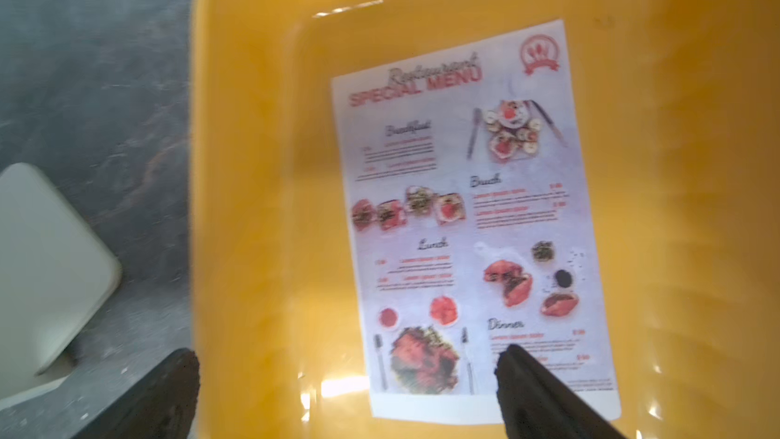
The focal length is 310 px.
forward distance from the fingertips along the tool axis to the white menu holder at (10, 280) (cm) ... 15
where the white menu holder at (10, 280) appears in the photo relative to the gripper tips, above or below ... above
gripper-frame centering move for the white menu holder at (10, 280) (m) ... left by 0.30, down by 0.10
